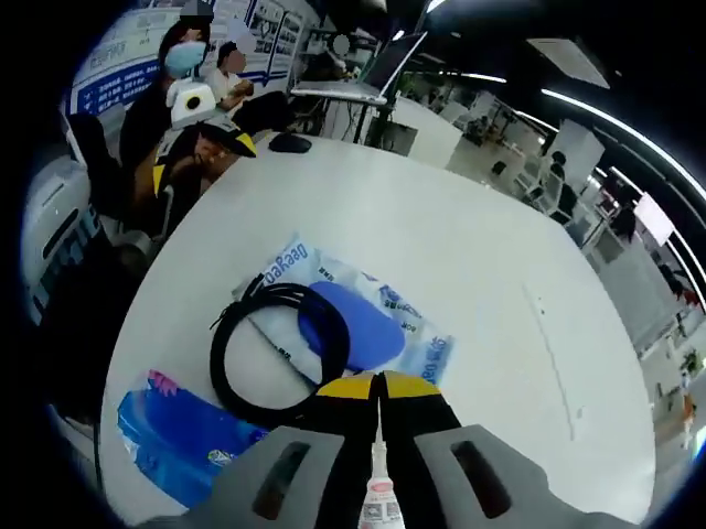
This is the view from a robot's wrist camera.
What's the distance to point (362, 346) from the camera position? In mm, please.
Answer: 204 mm
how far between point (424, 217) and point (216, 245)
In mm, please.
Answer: 357 mm
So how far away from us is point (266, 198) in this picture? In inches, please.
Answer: 13.9 in
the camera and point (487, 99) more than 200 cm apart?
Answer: yes
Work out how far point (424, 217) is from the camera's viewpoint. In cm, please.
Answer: 43.5 cm
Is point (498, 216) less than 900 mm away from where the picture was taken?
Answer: yes
